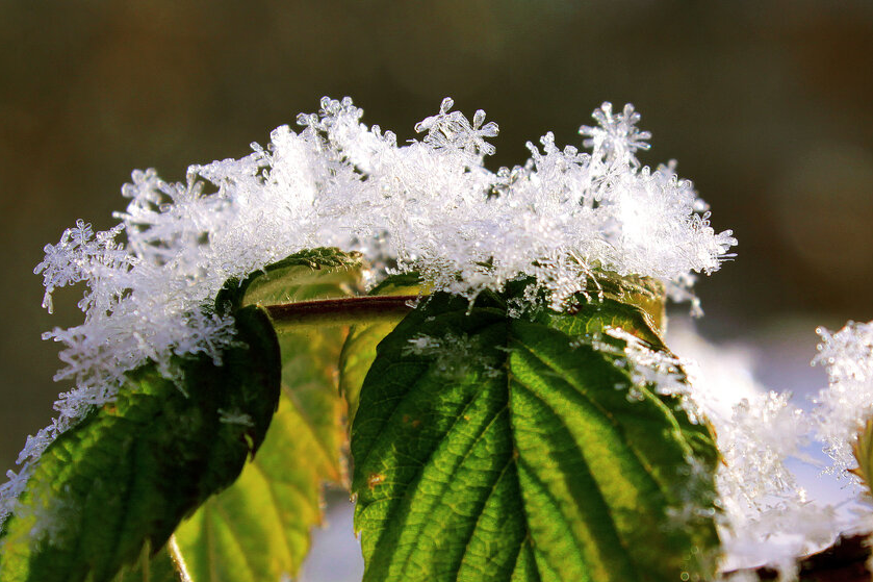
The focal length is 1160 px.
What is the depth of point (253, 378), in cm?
7.7
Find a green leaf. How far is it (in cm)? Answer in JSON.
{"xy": [528, 521], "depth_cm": 7.6}
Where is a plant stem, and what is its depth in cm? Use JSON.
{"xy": [340, 311], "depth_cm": 8.3}
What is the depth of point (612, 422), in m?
0.075
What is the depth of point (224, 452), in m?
0.075
